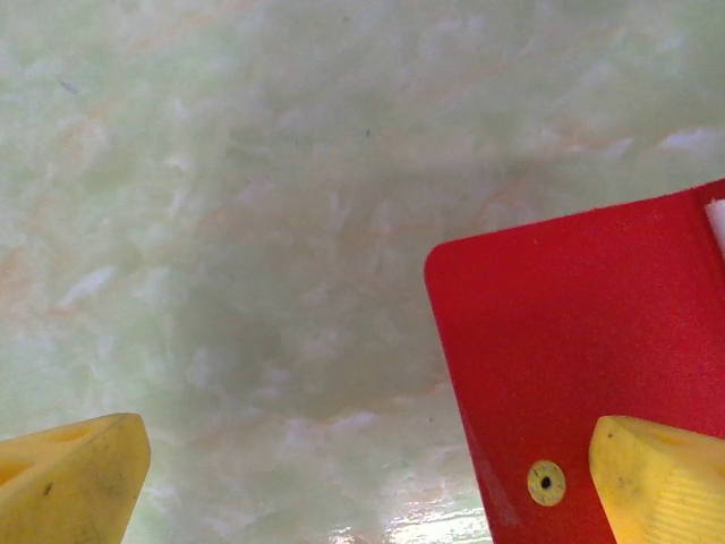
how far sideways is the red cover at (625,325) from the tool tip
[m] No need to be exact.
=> Estimate: 0.06 meters right.
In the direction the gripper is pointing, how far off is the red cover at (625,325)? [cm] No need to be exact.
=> Roughly 1 centimeter.
